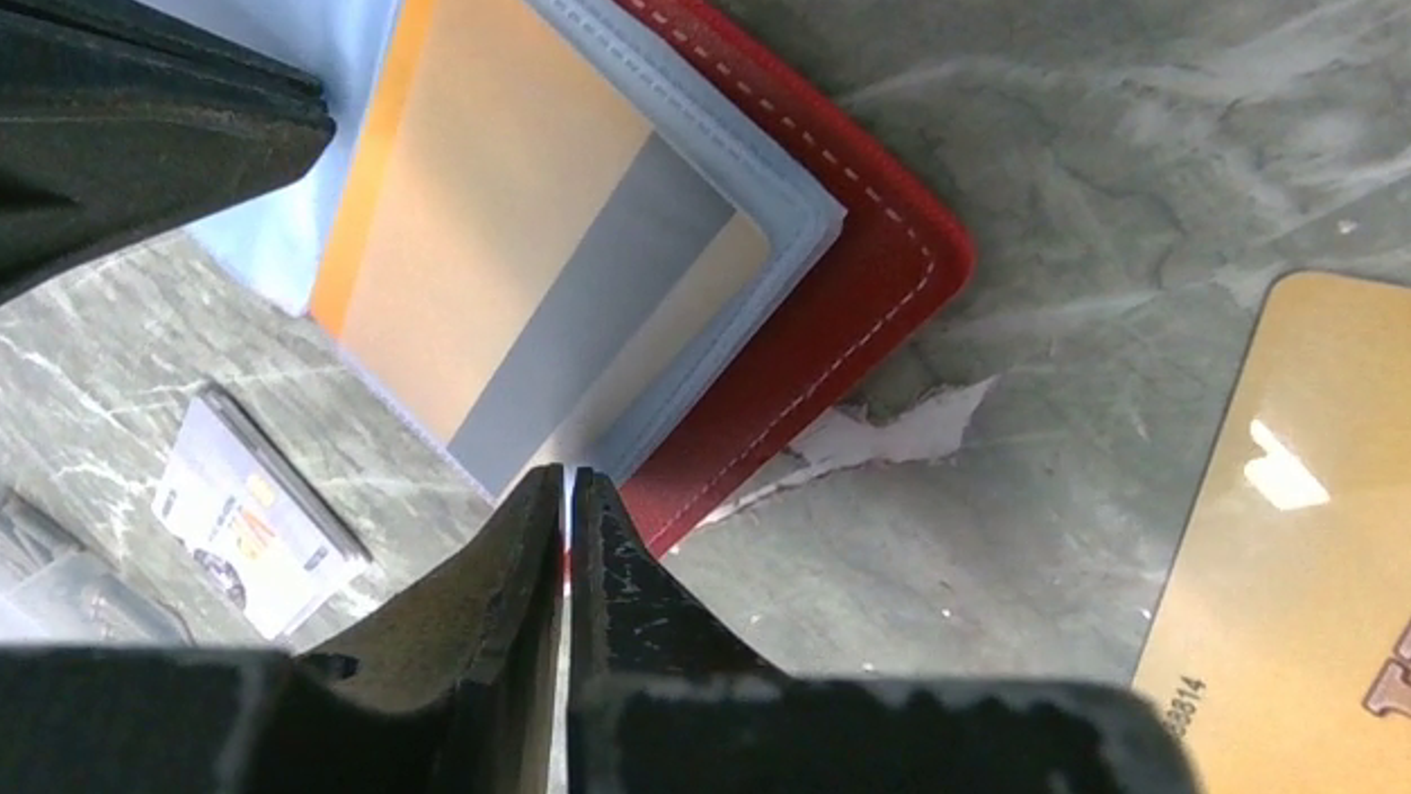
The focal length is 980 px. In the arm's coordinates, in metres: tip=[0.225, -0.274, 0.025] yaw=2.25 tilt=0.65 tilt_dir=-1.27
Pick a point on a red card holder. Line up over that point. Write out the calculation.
Red card holder: at (889, 274)
Going straight down, the gripper lands at: (621, 442)
Offset right in the image ≈ 0.038 m
Offset up in the image ≈ 0.047 m
Image right, in the arm's axes = (cos(yaw), sin(yaw)) = (cos(2.25), sin(2.25)) = (-0.628, 0.778)
Image up, in the arm's axes = (-sin(yaw), cos(yaw)) = (-0.778, -0.628)
Move = offset right × image right + offset up × image up = 0.038 × (-0.628, 0.778) + 0.047 × (-0.778, -0.628) = (-0.060, 0.000) m
Goal = tip + move = (0.225, -0.274) + (-0.060, 0.000) = (0.165, -0.274) m
Length of the move = √((-0.060)² + 0.000²) = 0.060 m
Lined up to begin with (within 0.02 m)? 0.060 ≥ 0.02, so no
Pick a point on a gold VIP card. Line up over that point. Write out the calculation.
Gold VIP card: at (1353, 673)
Going straight down, the gripper lands at: (621, 442)
Offset right in the image ≈ 0.097 m
Offset up in the image ≈ 0.015 m (measured parallel to the ground, though from here the point appears below the landing spot)
Image right, in the arm's axes = (cos(yaw), sin(yaw)) = (cos(2.25), sin(2.25)) = (-0.628, 0.778)
Image up, in the arm's axes = (-sin(yaw), cos(yaw)) = (-0.778, -0.628)
Move = offset right × image right + offset up × image up = 0.097 × (-0.628, 0.778) + 0.015 × (-0.778, -0.628) = (-0.073, 0.066) m
Goal = tip + move = (0.225, -0.274) + (-0.073, 0.066) = (0.152, -0.208) m
Length of the move = √((-0.073)² + 0.066²) = 0.098 m
Lined up to begin with (within 0.02 m)? 0.098 ≥ 0.02, so no
